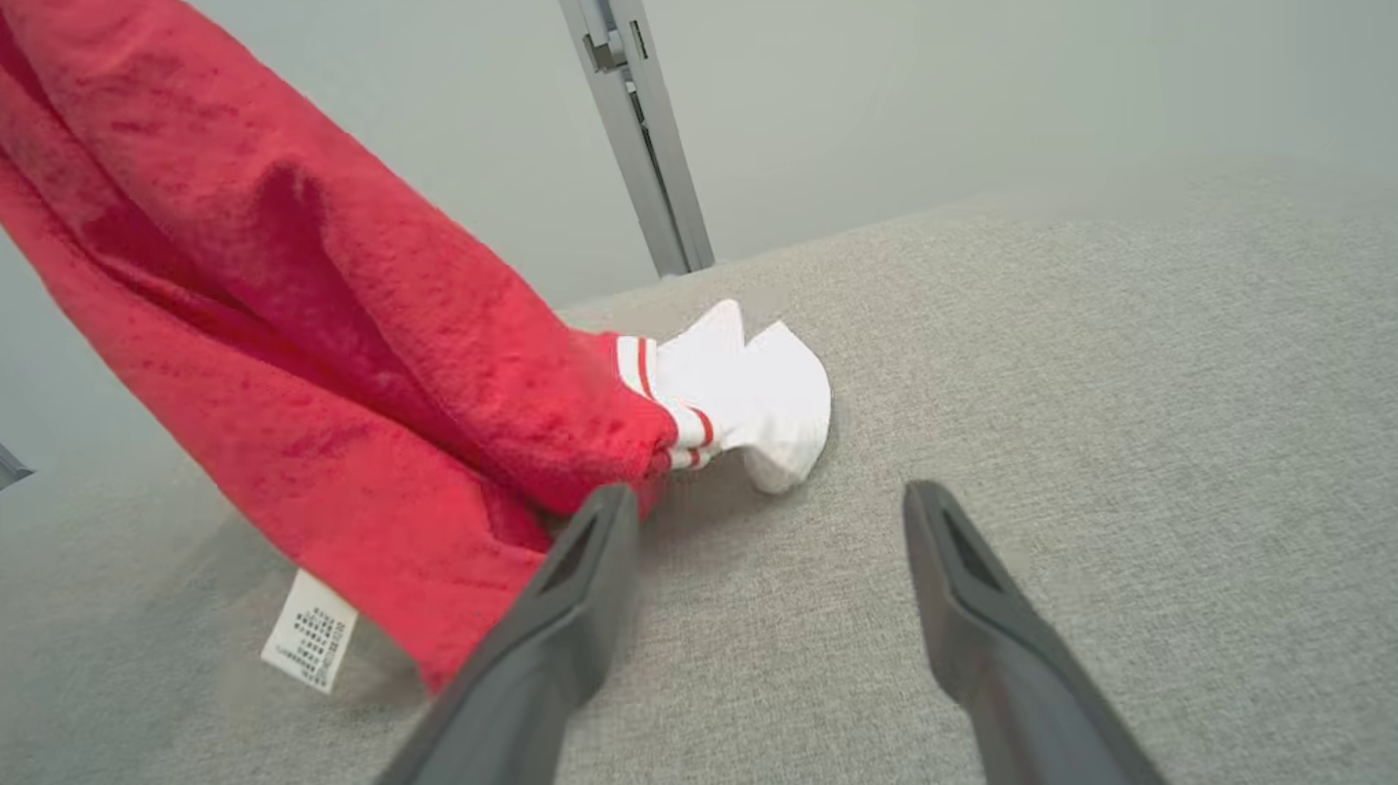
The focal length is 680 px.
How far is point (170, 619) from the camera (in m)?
0.285
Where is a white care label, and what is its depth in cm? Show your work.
Pixel: (313, 631)
Opposite edges: (293, 677), (333, 590)
Apparent size = √((333 - 293)² + (677 - 590)²) = 96 px
True size ≈ 2.9 cm
Distance from the camera = focal length × true size / apparent size = 680 × 2.9 / 96 = 20.5 cm
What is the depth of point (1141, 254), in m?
0.332
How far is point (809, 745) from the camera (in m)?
0.183
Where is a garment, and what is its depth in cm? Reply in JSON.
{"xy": [393, 408], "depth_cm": 21.6}
